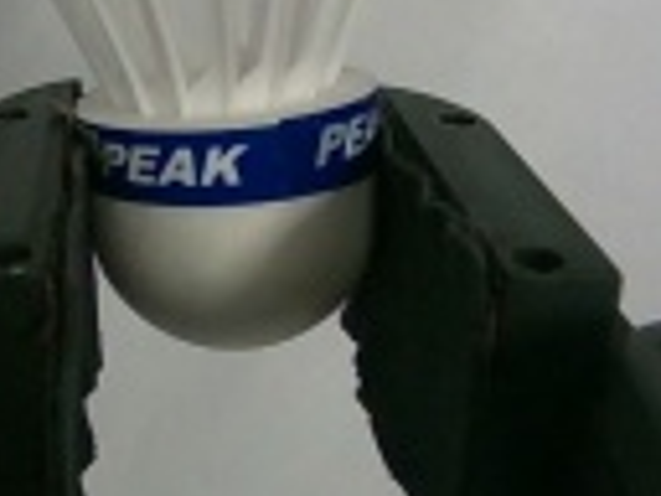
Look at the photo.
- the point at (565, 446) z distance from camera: 3.1 in
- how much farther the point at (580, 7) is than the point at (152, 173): 4.2 in
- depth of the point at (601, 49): 7.4 in
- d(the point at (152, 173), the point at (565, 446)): 1.3 in
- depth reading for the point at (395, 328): 3.5 in
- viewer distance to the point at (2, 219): 3.0 in
